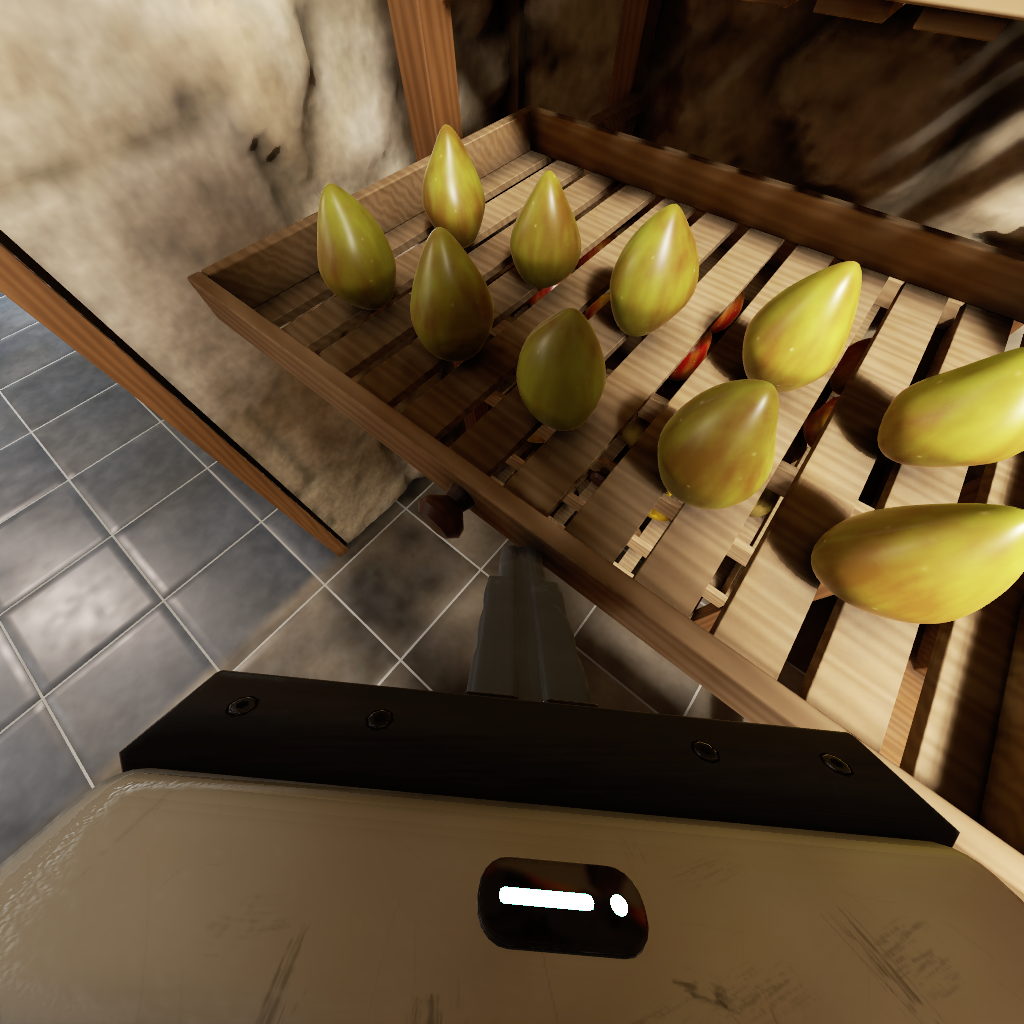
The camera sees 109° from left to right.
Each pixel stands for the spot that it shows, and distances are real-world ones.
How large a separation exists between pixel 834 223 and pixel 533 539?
1.413 feet

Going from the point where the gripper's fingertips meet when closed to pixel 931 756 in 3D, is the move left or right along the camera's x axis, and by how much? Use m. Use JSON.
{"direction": "right", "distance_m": 0.196}

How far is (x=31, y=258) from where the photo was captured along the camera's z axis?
1.343ft

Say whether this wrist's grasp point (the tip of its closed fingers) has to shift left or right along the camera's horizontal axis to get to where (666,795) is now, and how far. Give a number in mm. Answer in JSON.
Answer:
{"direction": "right", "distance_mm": 20}

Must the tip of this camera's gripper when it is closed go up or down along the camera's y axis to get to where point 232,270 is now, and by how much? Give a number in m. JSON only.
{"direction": "up", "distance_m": 0.229}

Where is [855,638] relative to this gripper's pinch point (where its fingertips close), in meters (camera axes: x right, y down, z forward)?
(0.183, 0.038, -0.008)

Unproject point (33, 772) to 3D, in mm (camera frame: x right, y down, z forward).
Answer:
(-1151, 627, 875)

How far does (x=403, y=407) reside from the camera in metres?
0.960

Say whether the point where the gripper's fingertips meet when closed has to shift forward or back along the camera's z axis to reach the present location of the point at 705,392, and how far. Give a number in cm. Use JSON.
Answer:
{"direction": "back", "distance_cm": 2.1}

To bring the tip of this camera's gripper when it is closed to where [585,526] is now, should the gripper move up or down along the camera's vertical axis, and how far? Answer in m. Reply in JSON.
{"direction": "up", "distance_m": 0.022}

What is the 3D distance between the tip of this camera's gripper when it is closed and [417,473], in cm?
105.5

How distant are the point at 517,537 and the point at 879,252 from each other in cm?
43.7

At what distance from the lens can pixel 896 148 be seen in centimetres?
47.8

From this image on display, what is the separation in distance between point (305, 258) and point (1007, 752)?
1.860ft

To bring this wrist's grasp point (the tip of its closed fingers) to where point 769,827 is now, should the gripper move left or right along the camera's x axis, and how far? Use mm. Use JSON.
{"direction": "right", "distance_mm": 34}

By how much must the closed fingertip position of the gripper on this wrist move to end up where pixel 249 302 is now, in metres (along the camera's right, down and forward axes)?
(-0.235, -0.215, 0.114)

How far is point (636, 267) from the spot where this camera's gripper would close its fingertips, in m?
0.219

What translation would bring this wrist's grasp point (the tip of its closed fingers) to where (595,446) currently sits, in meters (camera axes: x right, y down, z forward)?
(0.055, -0.077, 0.050)

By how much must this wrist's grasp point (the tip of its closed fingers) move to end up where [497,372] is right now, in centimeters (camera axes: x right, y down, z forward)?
(-1.5, -14.2, 8.3)

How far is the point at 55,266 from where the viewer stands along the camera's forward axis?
1.337 ft
